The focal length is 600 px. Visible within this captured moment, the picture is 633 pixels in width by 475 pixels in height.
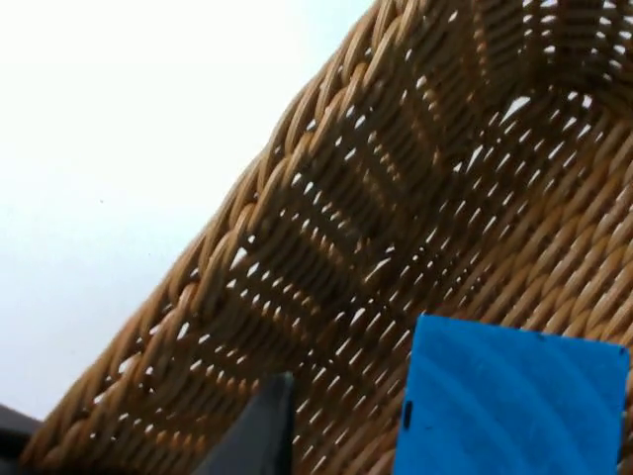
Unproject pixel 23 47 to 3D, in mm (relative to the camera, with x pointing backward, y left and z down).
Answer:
(-408, 196, -139)

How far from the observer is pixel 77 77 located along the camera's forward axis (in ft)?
1.284

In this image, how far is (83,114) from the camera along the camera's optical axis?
0.383m

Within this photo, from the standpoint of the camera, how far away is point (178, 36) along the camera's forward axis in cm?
38.3

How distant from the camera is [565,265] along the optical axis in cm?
23.5

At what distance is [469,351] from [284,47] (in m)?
0.266

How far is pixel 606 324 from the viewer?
22.5 centimetres

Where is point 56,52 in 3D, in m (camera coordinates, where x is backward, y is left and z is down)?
(-0.401, 0.170, -0.133)

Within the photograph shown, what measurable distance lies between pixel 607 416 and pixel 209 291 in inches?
4.17

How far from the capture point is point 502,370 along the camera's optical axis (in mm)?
148

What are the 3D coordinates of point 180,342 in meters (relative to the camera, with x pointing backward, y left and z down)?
(-0.175, 0.039, 0.026)

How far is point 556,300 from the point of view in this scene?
0.759 feet

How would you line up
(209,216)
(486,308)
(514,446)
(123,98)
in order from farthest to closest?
(123,98) > (209,216) > (486,308) > (514,446)

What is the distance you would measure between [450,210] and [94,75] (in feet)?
0.854

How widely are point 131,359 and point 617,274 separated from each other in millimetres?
178

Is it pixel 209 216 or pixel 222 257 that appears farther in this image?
pixel 209 216

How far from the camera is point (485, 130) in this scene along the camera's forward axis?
0.809ft

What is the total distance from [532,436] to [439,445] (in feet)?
0.071

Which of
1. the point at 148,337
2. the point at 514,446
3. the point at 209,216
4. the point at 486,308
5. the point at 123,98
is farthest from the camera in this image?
the point at 123,98

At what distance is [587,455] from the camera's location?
139mm

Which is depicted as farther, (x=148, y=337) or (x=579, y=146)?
(x=579, y=146)

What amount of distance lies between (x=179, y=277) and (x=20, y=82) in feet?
0.995

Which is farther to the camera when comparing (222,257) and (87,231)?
(87,231)
